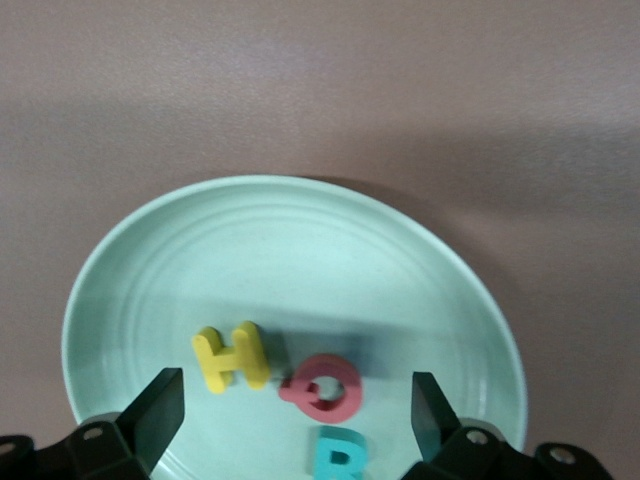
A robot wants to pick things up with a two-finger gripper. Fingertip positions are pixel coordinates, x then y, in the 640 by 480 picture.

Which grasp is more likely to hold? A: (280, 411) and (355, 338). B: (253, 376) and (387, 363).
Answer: A

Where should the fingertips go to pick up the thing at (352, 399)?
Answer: [[300, 415], [351, 349]]

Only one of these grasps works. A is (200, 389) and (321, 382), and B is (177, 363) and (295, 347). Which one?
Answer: B

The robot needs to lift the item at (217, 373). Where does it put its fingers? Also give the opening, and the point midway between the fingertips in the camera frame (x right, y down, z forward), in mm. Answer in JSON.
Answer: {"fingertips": [[186, 361], [284, 348]], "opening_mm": 52, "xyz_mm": [-43, 53, 185]}

